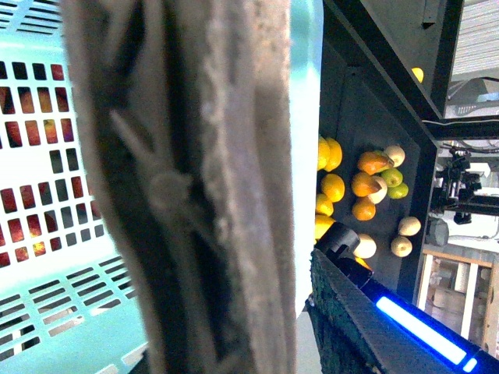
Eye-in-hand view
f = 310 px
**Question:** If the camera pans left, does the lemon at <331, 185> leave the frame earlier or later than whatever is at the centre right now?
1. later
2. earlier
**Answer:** 2. earlier

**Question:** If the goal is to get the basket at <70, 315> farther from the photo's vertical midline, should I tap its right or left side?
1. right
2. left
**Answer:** 1. right

